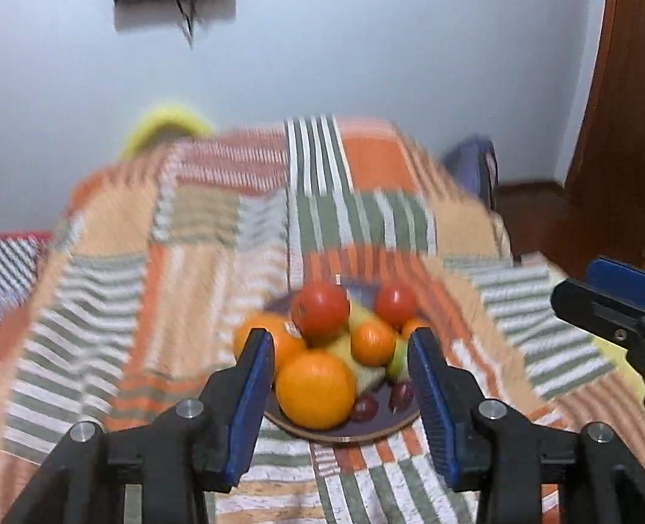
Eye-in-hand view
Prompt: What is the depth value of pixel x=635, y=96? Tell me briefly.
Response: 51 inches.

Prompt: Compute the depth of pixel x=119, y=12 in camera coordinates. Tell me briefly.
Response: Approximately 35 inches.

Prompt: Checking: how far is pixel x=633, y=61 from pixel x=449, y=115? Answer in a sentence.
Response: The distance is about 45 inches.

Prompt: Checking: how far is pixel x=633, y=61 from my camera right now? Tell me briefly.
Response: Looks like 48 inches.

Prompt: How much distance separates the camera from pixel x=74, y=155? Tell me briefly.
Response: Estimated at 44 inches.

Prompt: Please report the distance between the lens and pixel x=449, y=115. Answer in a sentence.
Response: I'd estimate 60 inches.

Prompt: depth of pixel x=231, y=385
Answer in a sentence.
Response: It's 4 inches away.

